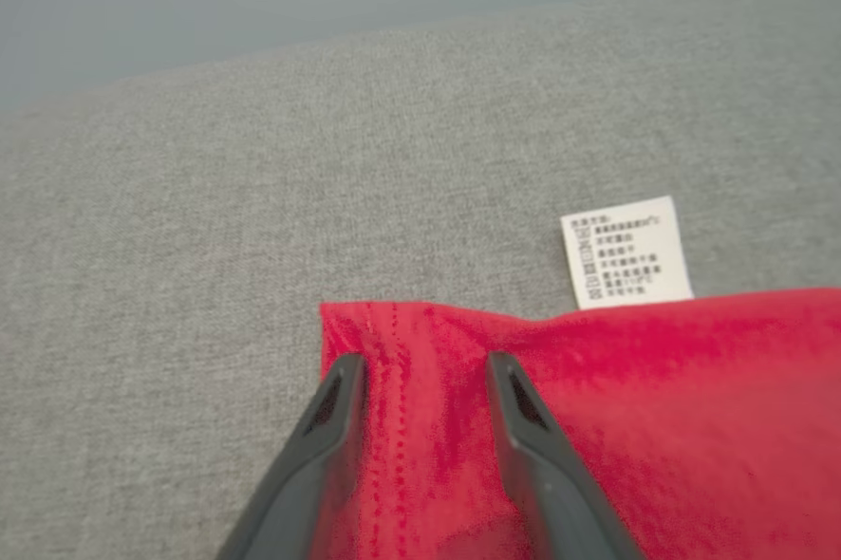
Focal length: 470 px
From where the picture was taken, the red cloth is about 90 mm away.
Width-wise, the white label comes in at 27 mm.
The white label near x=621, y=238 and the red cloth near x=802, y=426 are 56 mm apart.
